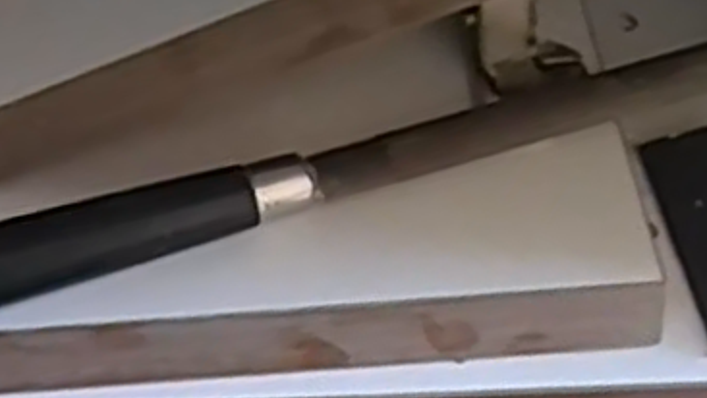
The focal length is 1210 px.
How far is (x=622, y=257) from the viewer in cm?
36.3

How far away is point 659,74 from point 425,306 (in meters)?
0.11

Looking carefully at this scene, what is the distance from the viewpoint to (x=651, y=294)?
0.36 m

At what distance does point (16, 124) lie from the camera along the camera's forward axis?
37.0 cm

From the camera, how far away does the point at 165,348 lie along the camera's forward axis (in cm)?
36.1

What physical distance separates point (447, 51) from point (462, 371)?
11.4cm

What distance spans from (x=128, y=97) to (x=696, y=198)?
185mm

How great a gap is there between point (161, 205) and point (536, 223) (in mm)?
114

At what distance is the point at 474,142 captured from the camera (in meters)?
0.38

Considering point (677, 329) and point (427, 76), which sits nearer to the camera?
point (677, 329)

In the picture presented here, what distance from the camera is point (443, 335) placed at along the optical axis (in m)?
0.36

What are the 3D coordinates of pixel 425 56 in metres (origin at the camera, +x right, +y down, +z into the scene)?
(0.025, -0.048, 0.415)

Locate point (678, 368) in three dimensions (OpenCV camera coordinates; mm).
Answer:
(97, 51, 364)

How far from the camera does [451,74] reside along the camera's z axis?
1.360 feet

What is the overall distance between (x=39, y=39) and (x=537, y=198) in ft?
0.56

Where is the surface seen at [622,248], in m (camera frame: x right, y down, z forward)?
(0.081, 0.015, 0.365)

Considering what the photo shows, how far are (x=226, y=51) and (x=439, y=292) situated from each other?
94 mm

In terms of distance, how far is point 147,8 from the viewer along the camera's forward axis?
39.7cm

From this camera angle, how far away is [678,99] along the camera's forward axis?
402mm
